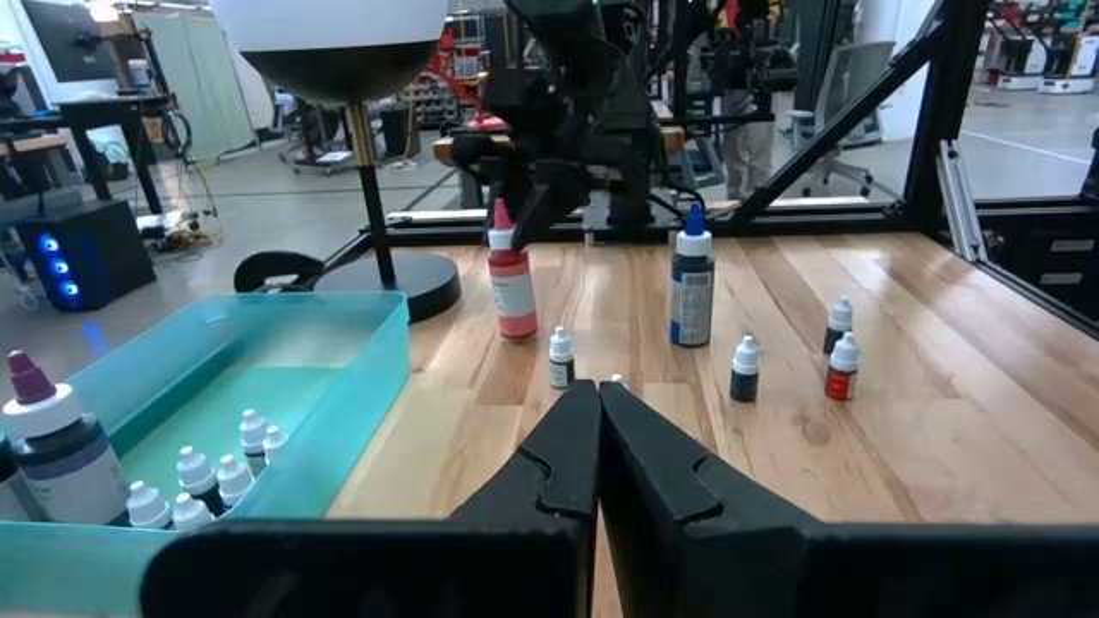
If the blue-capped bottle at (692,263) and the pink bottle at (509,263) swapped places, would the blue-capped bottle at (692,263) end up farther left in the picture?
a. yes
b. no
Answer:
a
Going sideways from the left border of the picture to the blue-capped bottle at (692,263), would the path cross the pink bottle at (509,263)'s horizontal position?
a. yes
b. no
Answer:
a
